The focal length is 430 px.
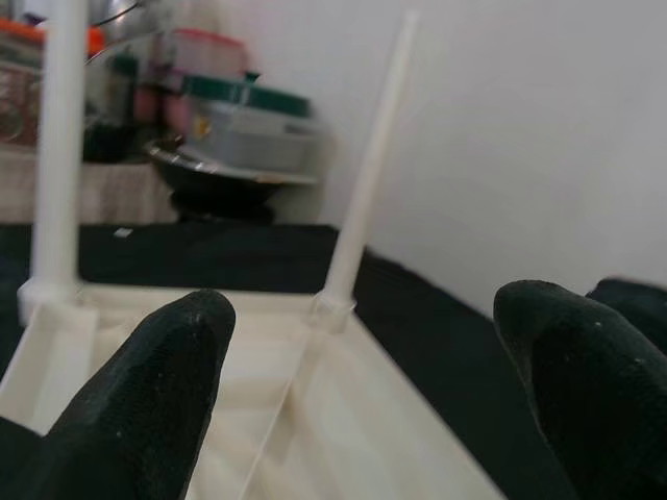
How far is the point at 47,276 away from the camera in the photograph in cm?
36.4

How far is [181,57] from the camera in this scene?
3.402 feet

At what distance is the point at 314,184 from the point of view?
40.69 inches

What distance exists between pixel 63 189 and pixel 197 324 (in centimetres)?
33.5

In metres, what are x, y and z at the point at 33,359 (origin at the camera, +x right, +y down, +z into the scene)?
(-0.230, 0.083, 0.314)

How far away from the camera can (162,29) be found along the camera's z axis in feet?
3.491

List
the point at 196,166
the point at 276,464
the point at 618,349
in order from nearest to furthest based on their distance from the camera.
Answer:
1. the point at 618,349
2. the point at 276,464
3. the point at 196,166

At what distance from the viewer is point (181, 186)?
0.876 metres

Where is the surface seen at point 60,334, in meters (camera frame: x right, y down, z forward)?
(-0.236, 0.073, 0.354)

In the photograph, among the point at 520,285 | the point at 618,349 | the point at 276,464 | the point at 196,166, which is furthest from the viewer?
the point at 196,166

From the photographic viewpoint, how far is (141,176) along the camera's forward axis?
102.4cm

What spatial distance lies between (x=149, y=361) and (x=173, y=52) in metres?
1.148

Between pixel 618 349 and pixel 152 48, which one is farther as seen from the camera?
pixel 152 48

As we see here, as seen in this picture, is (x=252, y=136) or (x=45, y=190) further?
(x=252, y=136)

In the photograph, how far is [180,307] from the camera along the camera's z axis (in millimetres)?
83

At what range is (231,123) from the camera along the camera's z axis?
85.3cm

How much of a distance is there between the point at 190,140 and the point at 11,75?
1.148 feet

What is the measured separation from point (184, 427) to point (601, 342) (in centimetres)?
7.1

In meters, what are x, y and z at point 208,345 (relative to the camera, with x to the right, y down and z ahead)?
(-0.026, 0.019, 0.083)

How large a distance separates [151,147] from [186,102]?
0.148 metres

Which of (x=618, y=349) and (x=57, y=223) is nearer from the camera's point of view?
(x=618, y=349)

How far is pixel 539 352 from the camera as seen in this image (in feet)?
0.268

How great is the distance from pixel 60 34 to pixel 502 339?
35.4 cm
